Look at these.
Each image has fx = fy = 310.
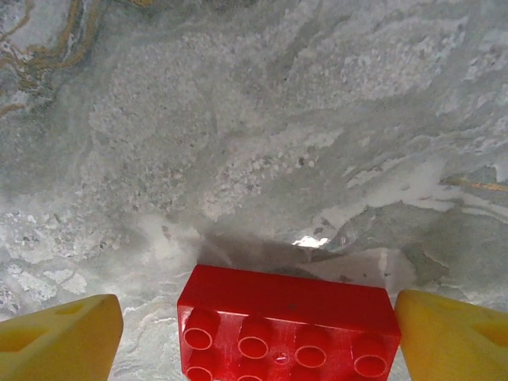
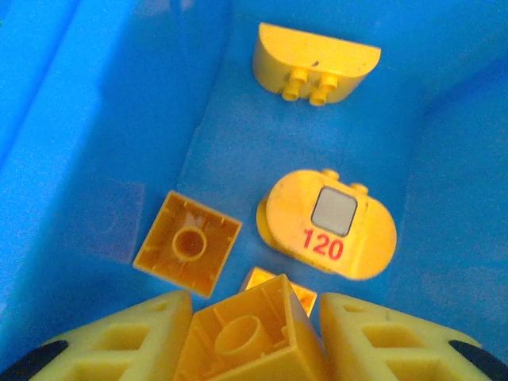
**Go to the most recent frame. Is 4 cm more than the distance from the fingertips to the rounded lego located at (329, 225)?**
Nope

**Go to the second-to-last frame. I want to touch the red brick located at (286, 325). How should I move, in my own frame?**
Right 0.8 cm / down 0.0 cm / back 0.6 cm

